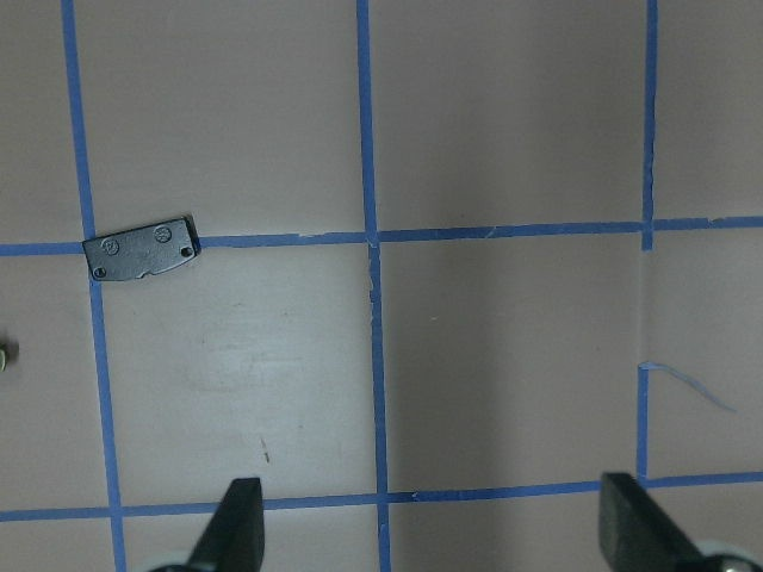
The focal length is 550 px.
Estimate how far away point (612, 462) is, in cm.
51.2
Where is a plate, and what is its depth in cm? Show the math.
Location: (141, 250)
Edge pixels: (89, 265), (197, 238)
Size in pixels = √((197 − 89)² + (265 − 238)²) = 111 px
Real size ≈ 9.3 cm
Depth = focal length × real size ÷ size in pixels = 550 × 9.3 ÷ 111 = 46.1 cm
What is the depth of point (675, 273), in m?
0.493
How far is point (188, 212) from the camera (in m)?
0.470
